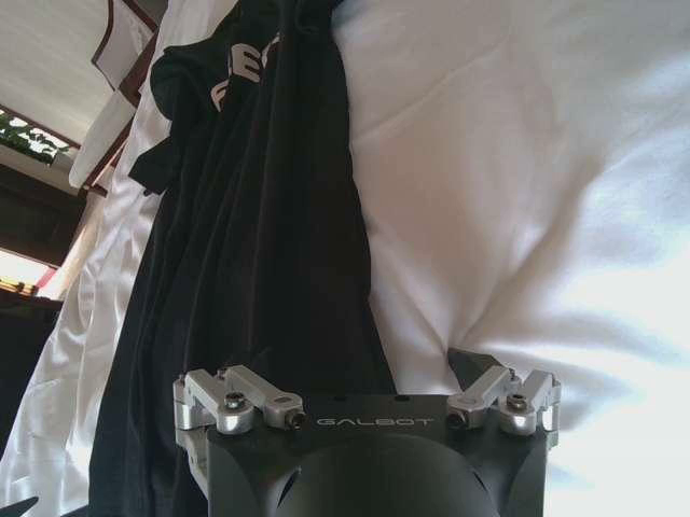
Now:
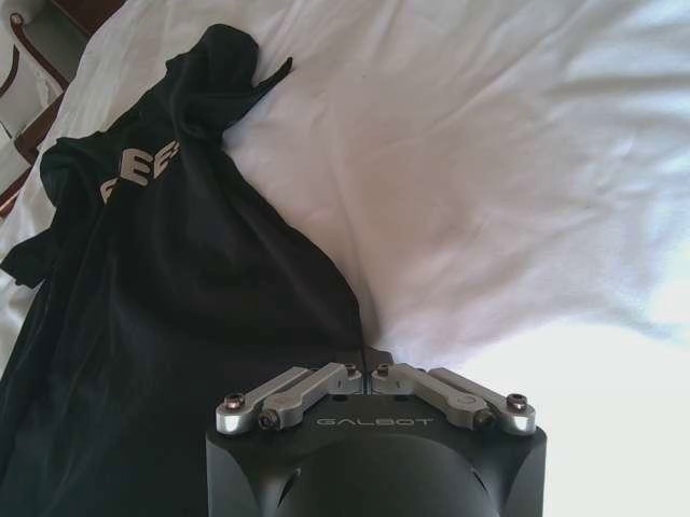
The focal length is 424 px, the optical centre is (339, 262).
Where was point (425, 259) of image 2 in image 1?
[672, 66]
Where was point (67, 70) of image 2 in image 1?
[155, 13]
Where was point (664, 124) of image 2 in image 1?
out of view
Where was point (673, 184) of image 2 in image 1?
out of view
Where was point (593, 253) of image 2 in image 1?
out of view
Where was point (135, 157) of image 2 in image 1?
[244, 52]
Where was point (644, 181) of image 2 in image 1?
out of view
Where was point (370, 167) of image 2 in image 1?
out of view
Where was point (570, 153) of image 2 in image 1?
out of view
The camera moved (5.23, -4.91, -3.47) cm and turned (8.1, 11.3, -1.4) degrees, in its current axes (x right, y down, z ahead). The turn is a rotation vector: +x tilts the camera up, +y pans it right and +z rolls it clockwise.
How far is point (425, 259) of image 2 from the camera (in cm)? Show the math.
Same point in image 1: (672, 66)
Lens distortion: small
Without the rotation = (672, 66) rotated by (-8.1, -11.3, 1.4) degrees = (545, 159)
Parallax in x = 545 - 425 = 120 px
Pixels from centre = 545 - 339 = 206 px
Depth = (focal length × move right - pixels from centre × move ahead) / parallax = (424 × 5.23 - 206 × (-3.47)) / 120 = (2217.52 - (-714.82)) / 120 = 2932.34 / 120 = 24.4 cm
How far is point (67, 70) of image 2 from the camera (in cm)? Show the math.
Same point in image 1: (155, 13)
Lens distortion: small
Without the rotation = (155, 13) rotated by (-8.1, -11.3, 1.4) degrees = (70, 61)
Parallax in y = 61 - 70 = -9 px, too small to triangulate
Estimated depth ≈ 265.8 cm
